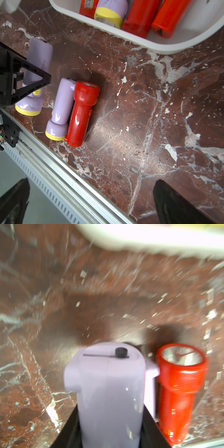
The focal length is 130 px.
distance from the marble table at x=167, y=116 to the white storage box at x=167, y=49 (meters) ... 0.10
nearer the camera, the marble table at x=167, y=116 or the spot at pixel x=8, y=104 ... spot at pixel x=8, y=104
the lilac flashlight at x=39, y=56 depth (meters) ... 0.18
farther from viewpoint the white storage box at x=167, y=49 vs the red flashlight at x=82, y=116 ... red flashlight
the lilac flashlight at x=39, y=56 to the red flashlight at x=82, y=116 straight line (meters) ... 0.11
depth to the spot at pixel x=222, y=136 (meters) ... 0.20
